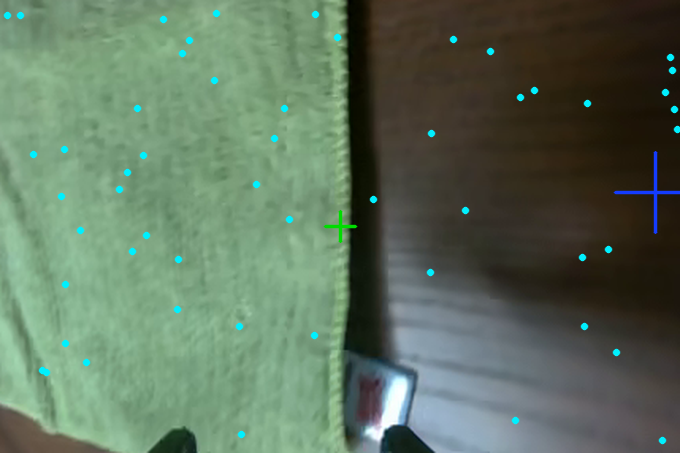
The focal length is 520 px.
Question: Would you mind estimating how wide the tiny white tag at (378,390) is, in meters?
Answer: 0.018

